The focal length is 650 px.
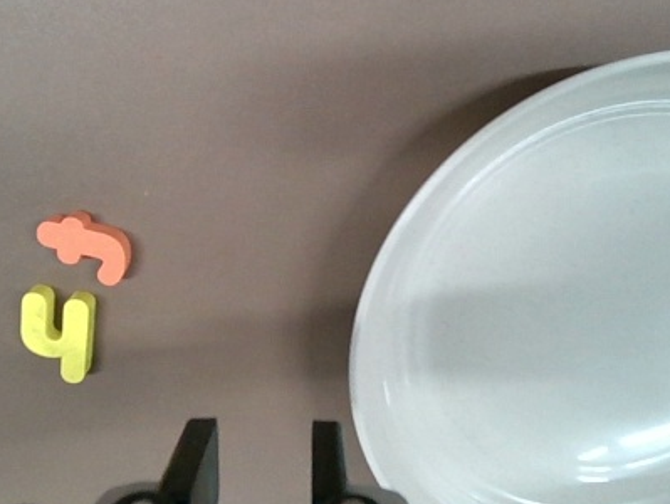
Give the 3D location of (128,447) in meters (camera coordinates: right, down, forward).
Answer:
(-0.079, 0.075, 0.249)

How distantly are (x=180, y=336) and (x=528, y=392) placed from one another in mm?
128

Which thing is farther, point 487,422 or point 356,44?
point 487,422

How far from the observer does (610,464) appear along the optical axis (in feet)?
0.839

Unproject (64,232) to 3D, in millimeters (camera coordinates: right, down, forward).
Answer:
(-89, -6, 209)

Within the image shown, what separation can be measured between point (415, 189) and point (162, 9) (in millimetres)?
98

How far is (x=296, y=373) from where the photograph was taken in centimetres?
23.9

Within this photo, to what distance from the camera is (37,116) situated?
0.202 meters

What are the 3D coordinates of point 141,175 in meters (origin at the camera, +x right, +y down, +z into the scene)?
(-0.064, -0.025, 0.210)

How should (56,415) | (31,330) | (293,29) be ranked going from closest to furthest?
(293,29) < (31,330) < (56,415)

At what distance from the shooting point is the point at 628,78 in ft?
0.609

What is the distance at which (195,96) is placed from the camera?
0.202m

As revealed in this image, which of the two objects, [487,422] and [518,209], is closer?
[518,209]

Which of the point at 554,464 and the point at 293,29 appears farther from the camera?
the point at 554,464

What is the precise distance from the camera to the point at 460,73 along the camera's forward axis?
20.3 cm

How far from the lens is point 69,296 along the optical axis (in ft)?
0.738

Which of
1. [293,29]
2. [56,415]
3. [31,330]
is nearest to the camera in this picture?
[293,29]

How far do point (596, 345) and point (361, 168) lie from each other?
0.351 ft

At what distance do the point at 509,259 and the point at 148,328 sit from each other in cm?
12.8

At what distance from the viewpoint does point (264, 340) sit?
234 millimetres

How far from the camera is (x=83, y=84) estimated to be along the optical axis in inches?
7.84

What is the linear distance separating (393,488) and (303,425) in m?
0.041

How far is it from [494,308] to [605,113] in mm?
73
